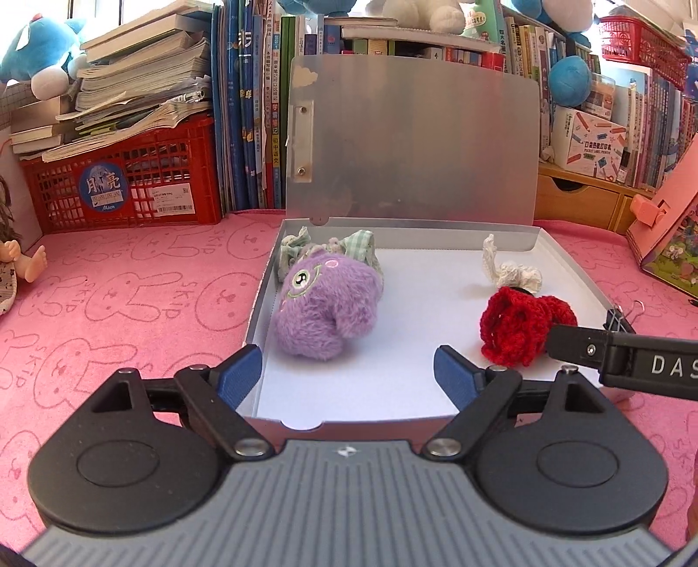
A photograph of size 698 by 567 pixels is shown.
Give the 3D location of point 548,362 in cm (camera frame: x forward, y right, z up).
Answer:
(21.2, 15.5, -6.8)

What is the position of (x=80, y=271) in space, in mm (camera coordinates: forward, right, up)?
(298, -325, 4)

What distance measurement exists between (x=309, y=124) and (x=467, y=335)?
0.923 feet

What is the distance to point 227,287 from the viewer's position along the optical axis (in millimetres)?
286

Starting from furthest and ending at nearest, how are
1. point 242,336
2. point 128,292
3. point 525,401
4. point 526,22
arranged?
point 526,22 → point 128,292 → point 242,336 → point 525,401

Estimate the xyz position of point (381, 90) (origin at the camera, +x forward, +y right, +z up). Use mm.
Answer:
(338, 39, 216)

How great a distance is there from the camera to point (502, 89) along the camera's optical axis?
325 mm

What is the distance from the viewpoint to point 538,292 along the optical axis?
0.285m

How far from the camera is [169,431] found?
2.32 inches

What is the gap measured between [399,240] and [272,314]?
0.160 metres

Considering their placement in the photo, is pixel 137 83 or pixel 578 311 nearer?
pixel 578 311

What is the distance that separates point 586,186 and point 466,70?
258mm

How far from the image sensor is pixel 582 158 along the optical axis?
0.373 m

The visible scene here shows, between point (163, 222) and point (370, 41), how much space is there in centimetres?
36.0

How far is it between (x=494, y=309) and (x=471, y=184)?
21.3cm

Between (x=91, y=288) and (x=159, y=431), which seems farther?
(x=91, y=288)

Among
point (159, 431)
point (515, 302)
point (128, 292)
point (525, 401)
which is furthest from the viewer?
point (128, 292)

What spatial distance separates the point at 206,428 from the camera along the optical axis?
0.066 m

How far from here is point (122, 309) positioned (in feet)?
0.824

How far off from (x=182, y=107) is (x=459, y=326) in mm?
327

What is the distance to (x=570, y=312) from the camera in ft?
0.678

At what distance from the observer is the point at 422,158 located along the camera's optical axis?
0.364m

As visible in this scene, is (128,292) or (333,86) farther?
(333,86)
